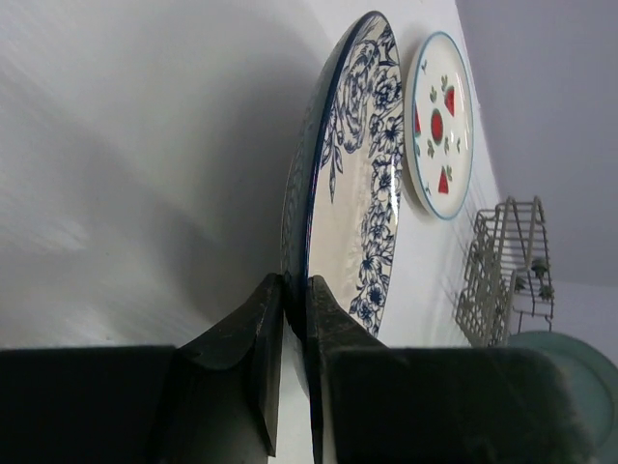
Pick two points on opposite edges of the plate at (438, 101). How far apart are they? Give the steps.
Physical size ≈ 20.0 cm
Edges: (436, 32), (441, 218)
Size in the image = √((441 − 436)² + (218 − 32)²) = 186 px
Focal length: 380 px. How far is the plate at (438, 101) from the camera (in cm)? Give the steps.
Depth = focal length × physical size ÷ size in the image = 380 × 20.0 ÷ 186 = 40.9 cm
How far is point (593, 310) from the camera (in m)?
0.871
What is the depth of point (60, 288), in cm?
14.2
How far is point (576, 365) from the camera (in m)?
0.610
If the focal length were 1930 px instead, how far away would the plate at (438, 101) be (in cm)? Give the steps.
Depth = focal length × physical size ÷ size in the image = 1930 × 20.0 ÷ 186 = 207.5 cm
